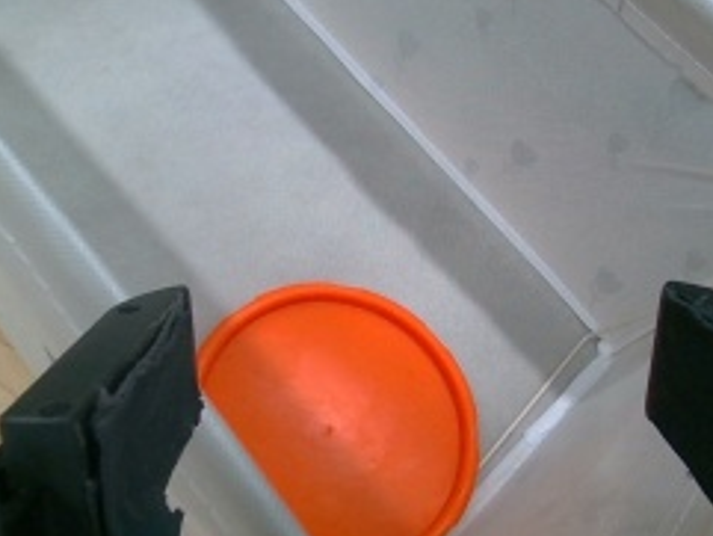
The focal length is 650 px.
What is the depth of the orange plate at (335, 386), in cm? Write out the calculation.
True size ≈ 14.6 cm
Edges: (271, 294), (442, 532)
Size in the image = √((442 - 271)² + (532 - 294)²) = 293 px
Distance from the camera = focal length × true size / size in the image = 650 × 14.6 / 293 = 32.4 cm
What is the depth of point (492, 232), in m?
0.414
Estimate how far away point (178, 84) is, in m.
0.395
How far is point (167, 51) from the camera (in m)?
0.403
